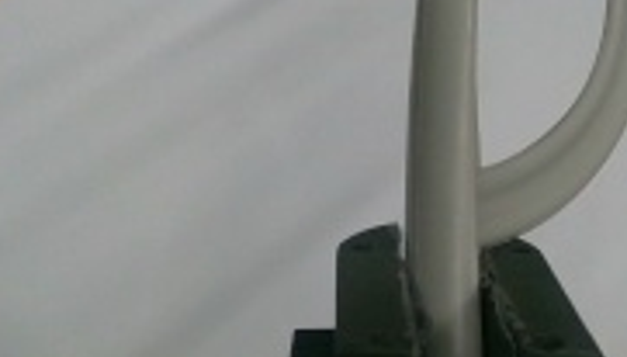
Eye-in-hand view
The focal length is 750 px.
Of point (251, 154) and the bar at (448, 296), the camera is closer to the bar at (448, 296).
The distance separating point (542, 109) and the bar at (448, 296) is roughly 28.7 centimetres.
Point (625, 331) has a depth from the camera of 29.4 centimetres.
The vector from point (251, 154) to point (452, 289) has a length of 25.9 centimetres.
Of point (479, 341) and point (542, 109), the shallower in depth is point (479, 341).
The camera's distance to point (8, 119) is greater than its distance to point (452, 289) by 26.4 centimetres.
